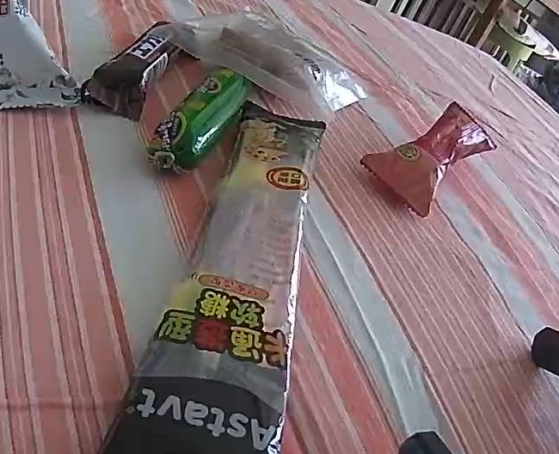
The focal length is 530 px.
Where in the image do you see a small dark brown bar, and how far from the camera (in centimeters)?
(130,70), 22.3 centimeters

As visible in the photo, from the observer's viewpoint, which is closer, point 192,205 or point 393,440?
point 393,440

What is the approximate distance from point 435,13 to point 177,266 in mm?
2218

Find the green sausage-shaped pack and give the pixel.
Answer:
[199, 117]

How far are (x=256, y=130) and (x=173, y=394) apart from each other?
0.144m

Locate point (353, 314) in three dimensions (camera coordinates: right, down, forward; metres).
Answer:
(0.028, 0.031, 0.191)

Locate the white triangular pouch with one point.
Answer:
(5, 70)

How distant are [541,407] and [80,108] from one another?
240 mm

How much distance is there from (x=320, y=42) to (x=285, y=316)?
0.324 m

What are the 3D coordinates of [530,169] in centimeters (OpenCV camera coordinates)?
(22.1, -5.4, 42.6)

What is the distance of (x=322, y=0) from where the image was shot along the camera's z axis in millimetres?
555

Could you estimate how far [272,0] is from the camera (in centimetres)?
46.7

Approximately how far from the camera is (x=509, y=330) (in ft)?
0.755

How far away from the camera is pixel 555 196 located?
0.409 meters

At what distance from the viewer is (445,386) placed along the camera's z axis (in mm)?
184

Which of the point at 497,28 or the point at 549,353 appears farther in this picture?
the point at 497,28

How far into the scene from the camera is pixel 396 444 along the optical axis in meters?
0.156

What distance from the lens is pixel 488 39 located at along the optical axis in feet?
6.144

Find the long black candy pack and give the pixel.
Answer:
[224,319]

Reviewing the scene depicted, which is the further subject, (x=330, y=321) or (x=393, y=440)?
(x=330, y=321)

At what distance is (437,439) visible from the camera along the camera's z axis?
0.103m
